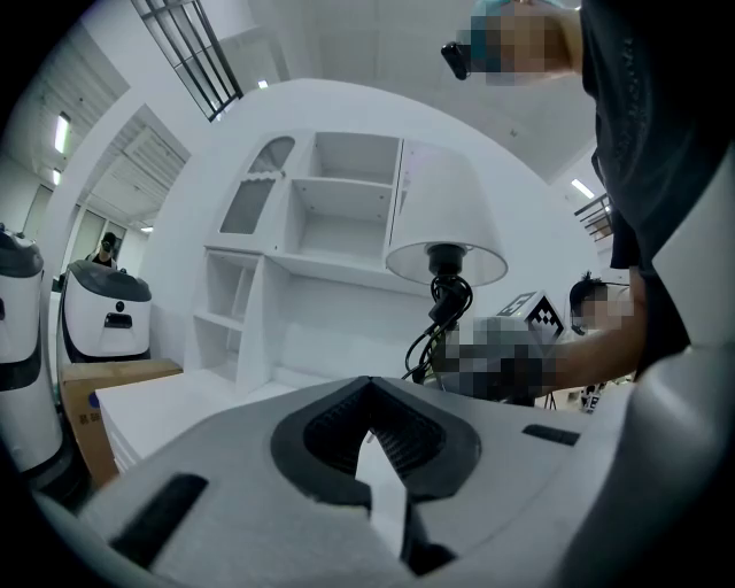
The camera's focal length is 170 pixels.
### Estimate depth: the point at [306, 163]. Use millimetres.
around 624 mm

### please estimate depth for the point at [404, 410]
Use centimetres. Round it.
around 7 cm

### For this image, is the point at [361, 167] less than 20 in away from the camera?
no

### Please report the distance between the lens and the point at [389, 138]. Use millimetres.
around 615 mm

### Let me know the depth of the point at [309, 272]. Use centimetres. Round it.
around 67 cm

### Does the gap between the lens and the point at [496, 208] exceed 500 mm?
yes

